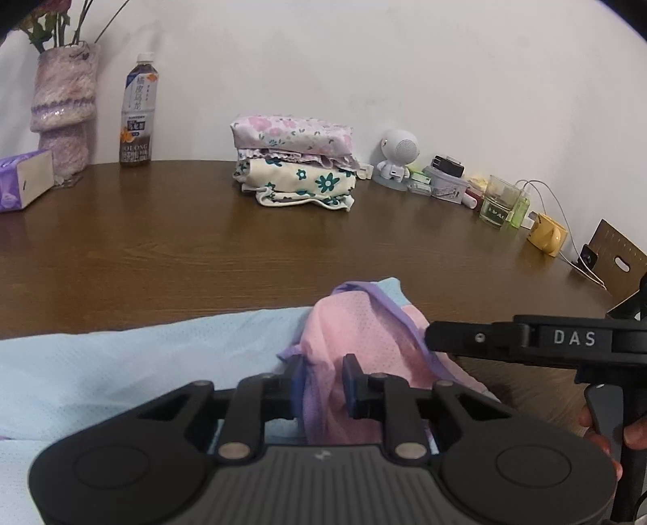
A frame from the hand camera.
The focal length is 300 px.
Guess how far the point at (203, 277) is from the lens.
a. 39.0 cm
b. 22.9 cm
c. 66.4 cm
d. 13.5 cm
b. 22.9 cm
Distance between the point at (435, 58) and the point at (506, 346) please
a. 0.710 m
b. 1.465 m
a. 0.710 m
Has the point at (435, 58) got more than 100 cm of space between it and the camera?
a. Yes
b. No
b. No
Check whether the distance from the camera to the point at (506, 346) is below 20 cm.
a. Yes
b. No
a. Yes
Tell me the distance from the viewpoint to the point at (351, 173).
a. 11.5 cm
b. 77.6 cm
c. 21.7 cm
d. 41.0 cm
d. 41.0 cm
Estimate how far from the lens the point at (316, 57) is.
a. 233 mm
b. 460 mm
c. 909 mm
b. 460 mm
